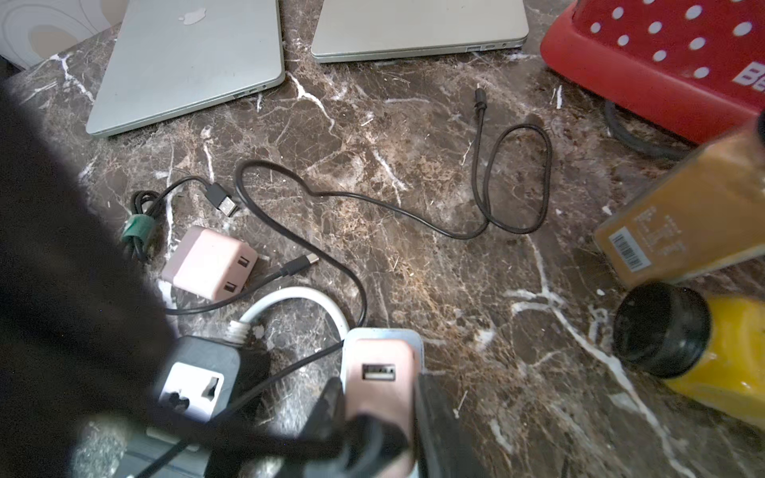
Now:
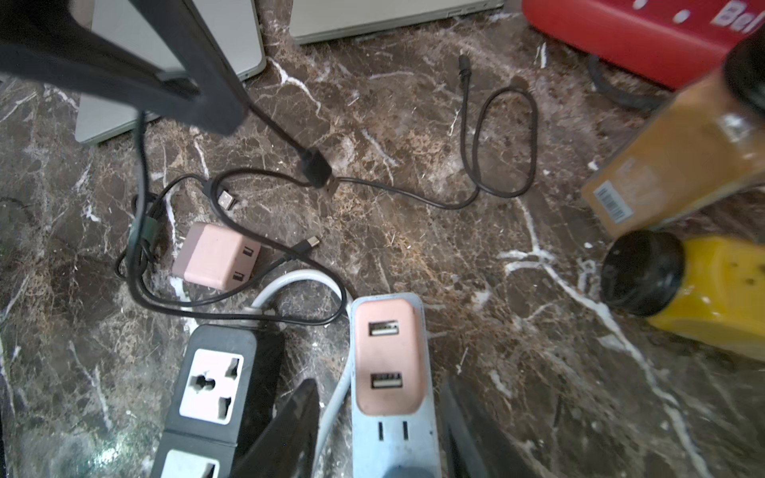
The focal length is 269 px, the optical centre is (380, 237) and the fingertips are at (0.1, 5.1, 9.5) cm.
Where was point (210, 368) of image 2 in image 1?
[186, 385]
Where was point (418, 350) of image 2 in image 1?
[414, 402]
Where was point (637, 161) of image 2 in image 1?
[658, 210]
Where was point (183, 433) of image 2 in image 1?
[146, 458]
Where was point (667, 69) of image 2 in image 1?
[685, 122]
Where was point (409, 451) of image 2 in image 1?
out of view
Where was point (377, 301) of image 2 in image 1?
[375, 338]
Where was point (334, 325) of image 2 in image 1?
[326, 350]
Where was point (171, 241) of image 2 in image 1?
[166, 243]
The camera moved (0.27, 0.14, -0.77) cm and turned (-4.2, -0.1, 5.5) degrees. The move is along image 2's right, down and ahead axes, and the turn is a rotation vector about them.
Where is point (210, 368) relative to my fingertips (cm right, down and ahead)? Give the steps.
Same point in image 1: (186, 385)
Lens distortion: small
Corrected for the turn = (186, 385) rotated by (4.2, 0.1, -5.5) degrees = (208, 377)
Shift in y = 377 − 368 = 9 px, too small to triangulate
Depth ≈ 16.1 cm
Right of the camera ≈ -10.3 cm
Down from the camera ≈ 7.4 cm
Offset = (right, down, depth) − fingertips = (-10.3, 7.4, 16.1) − (0.1, 5.1, 9.5) = (-10.4, 2.3, 6.6) cm
Between the fingers? no
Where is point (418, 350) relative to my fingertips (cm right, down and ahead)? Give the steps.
Same point in image 1: (414, 402)
Lens distortion: small, but non-square pixels can throw off triangulation
Depth ≈ 10.7 cm
Right of the camera ≈ 1.5 cm
Down from the camera ≈ 4.2 cm
Offset = (right, down, depth) − fingertips = (1.5, 4.2, 10.7) − (0.1, 5.1, 9.5) = (1.4, -0.9, 1.2) cm
Between the fingers? maybe
